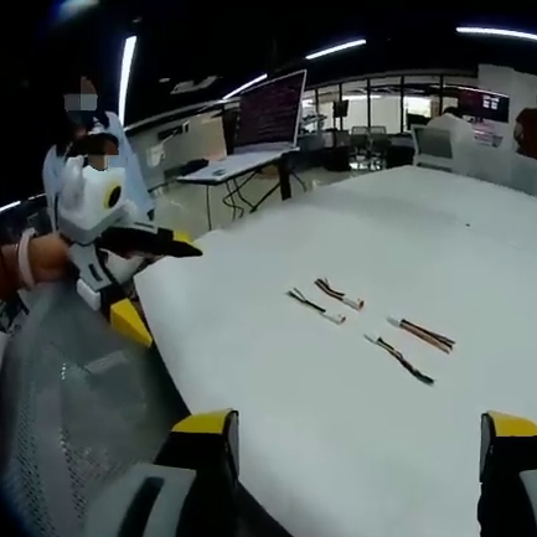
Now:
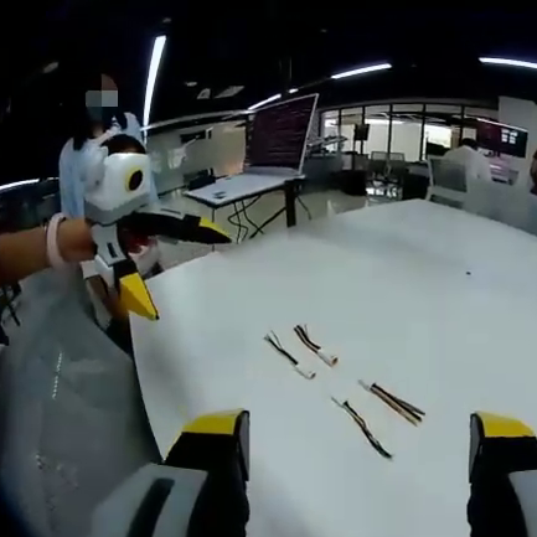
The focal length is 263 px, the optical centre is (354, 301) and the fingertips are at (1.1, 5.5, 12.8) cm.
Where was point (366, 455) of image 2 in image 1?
[405, 382]
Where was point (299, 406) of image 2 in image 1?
[334, 347]
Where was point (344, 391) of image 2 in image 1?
[375, 329]
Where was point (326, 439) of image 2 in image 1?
[367, 373]
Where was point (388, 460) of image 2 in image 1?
[429, 385]
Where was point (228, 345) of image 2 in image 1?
[251, 304]
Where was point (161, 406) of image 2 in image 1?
[189, 370]
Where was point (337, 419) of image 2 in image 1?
[373, 354]
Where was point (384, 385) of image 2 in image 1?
[412, 320]
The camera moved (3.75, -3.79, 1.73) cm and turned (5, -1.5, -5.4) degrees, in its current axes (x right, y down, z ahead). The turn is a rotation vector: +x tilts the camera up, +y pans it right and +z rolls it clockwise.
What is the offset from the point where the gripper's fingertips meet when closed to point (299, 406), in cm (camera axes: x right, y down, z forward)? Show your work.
Same point in image 1: (334, 347)
Lens distortion: too large to triangulate
Estimated depth ≈ 25.6 cm
Right of the camera ≈ -5.8 cm
Down from the camera ≈ 10.9 cm
From the fingertips = (right, down, depth) − fingertips = (-5.8, 10.9, 25.6) − (1.1, 5.5, 12.8) = (-6.9, 5.4, 12.8) cm
Would the fingertips close on that exact spot? no
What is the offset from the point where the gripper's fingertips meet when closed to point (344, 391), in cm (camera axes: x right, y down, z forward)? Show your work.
Same point in image 1: (375, 329)
Lens distortion: too large to triangulate
Estimated depth ≈ 27.5 cm
Right of the camera ≈ -1.1 cm
Down from the camera ≈ 9.7 cm
From the fingertips = (right, down, depth) − fingertips = (-1.1, 9.7, 27.5) − (1.1, 5.5, 12.8) = (-2.2, 4.2, 14.7) cm
Would the fingertips close on that exact spot? no
